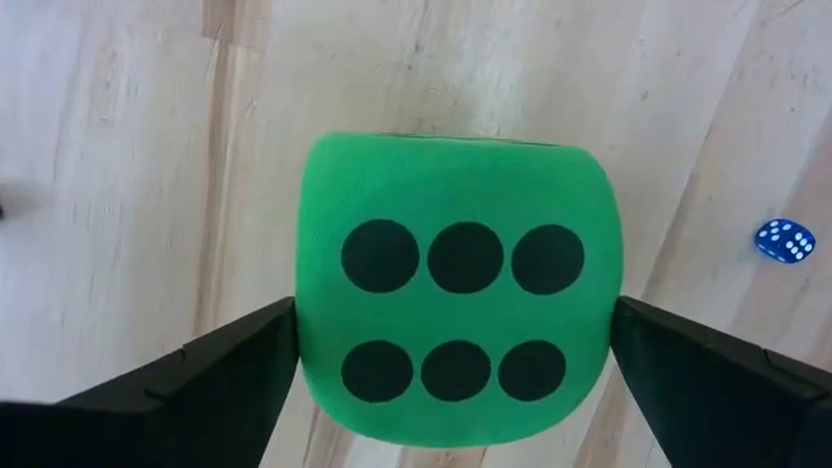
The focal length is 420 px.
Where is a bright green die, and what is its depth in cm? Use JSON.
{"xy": [454, 299], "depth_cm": 9.3}
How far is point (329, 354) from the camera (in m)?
0.095
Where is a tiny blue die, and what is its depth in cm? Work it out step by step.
Location: (784, 239)
Edge pixels: (775, 259), (794, 222)
Size in the image = √((794 - 775)² + (259 - 222)²) = 42 px
True size ≈ 1.7 cm
Distance from the camera = focal length · true size / size in the image = 420 · 1.7 / 42 = 17.0 cm
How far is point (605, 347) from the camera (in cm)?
10.2
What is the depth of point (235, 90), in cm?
15.2
